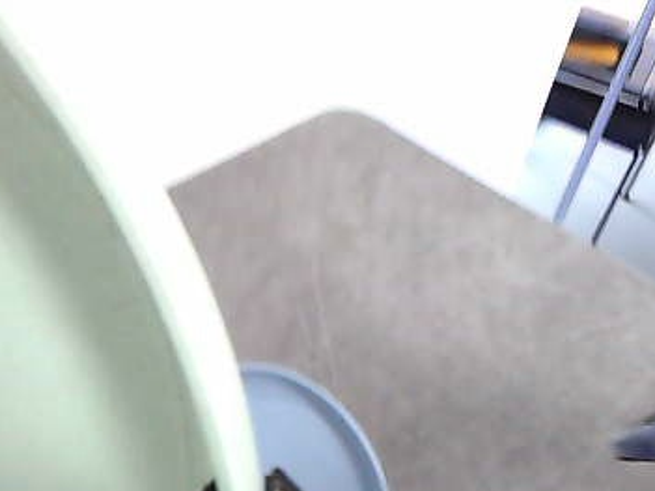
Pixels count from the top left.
1. Can you tell how far pixel x=167, y=217 is from the camera (meters)? No need to be exact. Answer in a sentence.
The distance from the camera to pixel x=167, y=217 is 0.10 m.
2. What's the straight distance from pixel x=170, y=25 over to pixel x=478, y=473 (meters)? No need to be exact. Answer in a sentence.
Pixel x=478, y=473 lies at a distance from pixel x=170, y=25 of about 0.50 m.
3. how far is it pixel x=167, y=217 to pixel x=428, y=490
In meters, please. No need to be exact. Answer in a sentence.
The straight-line distance between pixel x=167, y=217 and pixel x=428, y=490 is 0.66 m.
4. In this photo, does pixel x=301, y=435 lie less than 1.2 m from the point the shot was taken from? Reply YES or NO.
YES.
